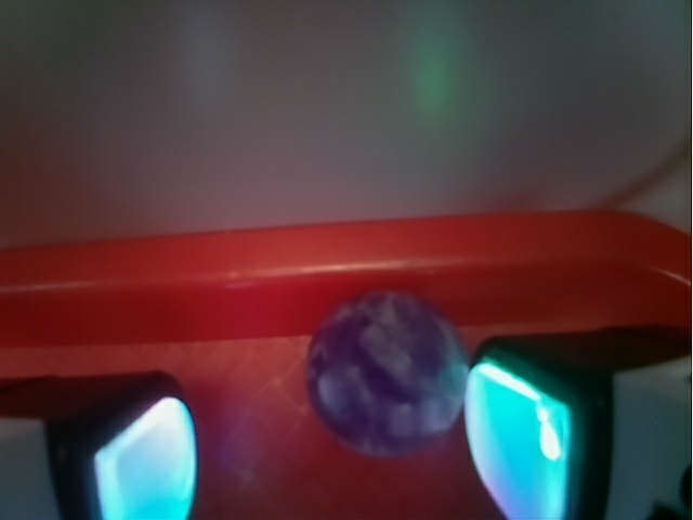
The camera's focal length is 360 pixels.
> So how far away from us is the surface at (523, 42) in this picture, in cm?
Its depth is about 6.7 centimeters.
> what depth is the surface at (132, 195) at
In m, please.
Estimated at 0.081 meters.
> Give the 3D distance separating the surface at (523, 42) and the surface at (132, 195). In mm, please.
Close to 90 millimeters.
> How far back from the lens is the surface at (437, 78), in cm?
I'd estimate 7.0 centimeters.
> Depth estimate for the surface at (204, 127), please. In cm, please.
Its depth is about 7.5 centimeters.
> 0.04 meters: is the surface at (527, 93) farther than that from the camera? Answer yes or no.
Yes
